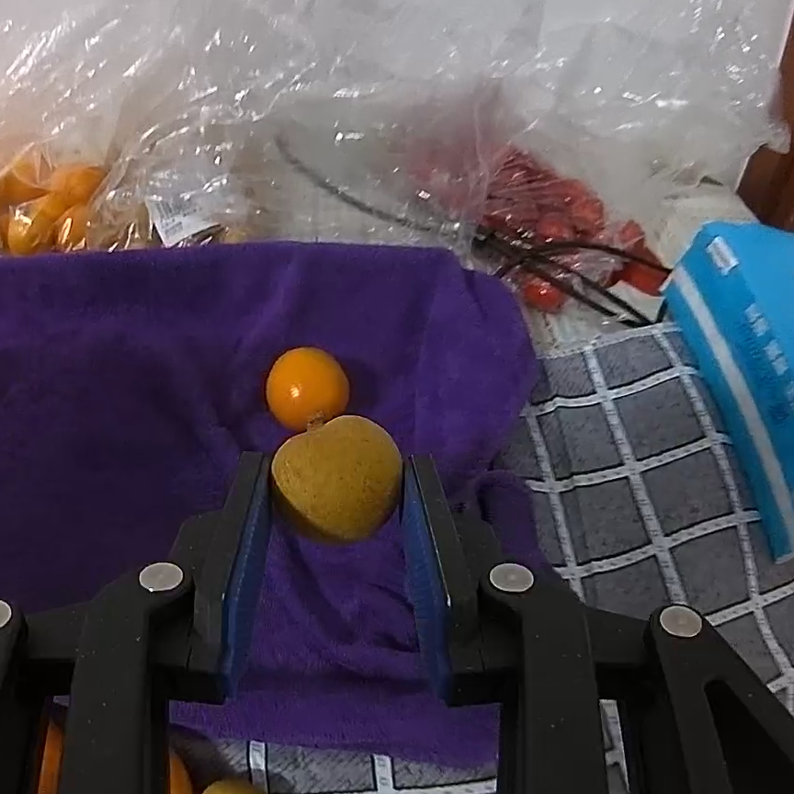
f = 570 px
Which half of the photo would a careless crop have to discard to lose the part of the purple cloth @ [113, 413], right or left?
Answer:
left
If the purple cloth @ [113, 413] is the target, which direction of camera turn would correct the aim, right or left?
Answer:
left
